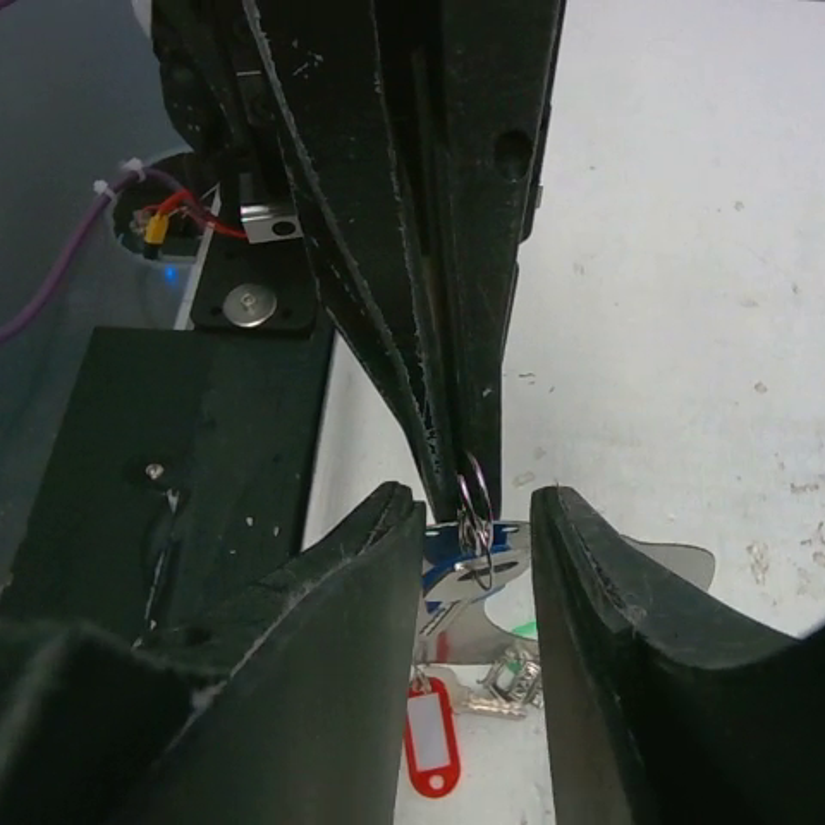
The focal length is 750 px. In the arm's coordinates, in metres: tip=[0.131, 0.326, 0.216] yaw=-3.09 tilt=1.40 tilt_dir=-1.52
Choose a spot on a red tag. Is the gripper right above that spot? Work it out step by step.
Red tag: at (432, 748)
Where the gripper would land: (470, 691)
Gap right in the image: about -0.016 m
Gap up in the image: about -0.024 m
Image right, in the arm's axes = (cos(yaw), sin(yaw)) = (cos(-3.09), sin(-3.09)) = (-0.999, -0.052)
Image up, in the arm's axes = (-sin(yaw), cos(yaw)) = (0.052, -0.999)
Move = gap right * image right + gap up * image up = -0.016 * (-0.999, -0.052) + (-0.024) * (0.052, -0.999) = (0.015, 0.025) m
Goal = tip + move = (0.131, 0.326) + (0.015, 0.025) = (0.146, 0.351) m
Length of the move = sqrt(0.015^2 + 0.025^2) = 0.029 m
Lined up (within 0.02 m)? 0.029 >= 0.02, so no
